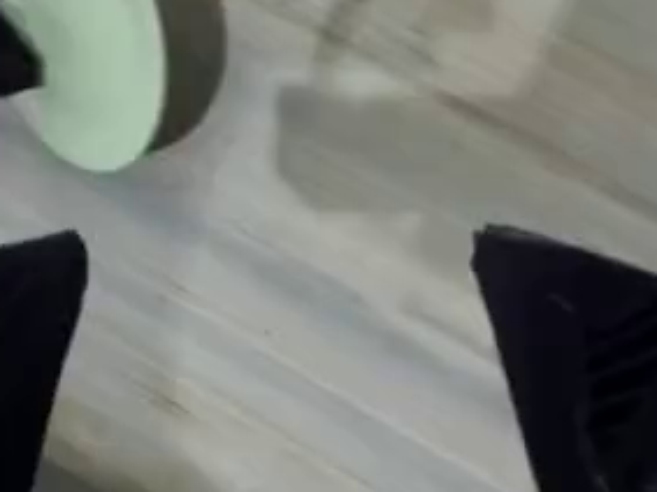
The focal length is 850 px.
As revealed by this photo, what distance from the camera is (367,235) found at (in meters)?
0.370

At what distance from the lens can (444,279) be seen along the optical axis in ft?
1.217

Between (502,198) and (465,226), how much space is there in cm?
1.9

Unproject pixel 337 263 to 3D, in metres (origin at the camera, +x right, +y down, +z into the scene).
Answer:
(0.004, 0.007, 0.378)

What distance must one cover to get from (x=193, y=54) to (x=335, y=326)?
0.137 metres

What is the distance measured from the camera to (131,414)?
43.4cm

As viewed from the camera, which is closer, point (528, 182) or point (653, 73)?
point (653, 73)

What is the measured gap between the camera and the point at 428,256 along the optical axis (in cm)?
36.9

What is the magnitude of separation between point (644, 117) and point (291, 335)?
17.8 cm

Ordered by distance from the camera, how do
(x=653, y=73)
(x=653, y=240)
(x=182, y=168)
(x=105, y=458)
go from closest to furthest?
(x=653, y=73)
(x=653, y=240)
(x=182, y=168)
(x=105, y=458)

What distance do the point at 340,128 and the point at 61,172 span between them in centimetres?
13.5

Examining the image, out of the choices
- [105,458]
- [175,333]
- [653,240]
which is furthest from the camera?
[105,458]

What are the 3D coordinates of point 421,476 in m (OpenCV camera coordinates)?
(0.043, 0.109, 0.411)

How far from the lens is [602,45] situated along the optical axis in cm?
32.2

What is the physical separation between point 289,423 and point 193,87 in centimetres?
17.0

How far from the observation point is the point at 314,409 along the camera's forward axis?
41.0cm

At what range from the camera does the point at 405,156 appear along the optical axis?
0.353 metres

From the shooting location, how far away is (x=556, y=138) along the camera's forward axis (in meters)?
0.339

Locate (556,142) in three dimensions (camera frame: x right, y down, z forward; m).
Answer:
(0.089, -0.041, 0.339)

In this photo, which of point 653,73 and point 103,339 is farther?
point 103,339

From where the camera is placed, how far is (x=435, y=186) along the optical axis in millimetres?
356

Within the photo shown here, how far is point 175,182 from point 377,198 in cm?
9.2

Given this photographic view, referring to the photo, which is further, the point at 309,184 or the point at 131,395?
the point at 131,395
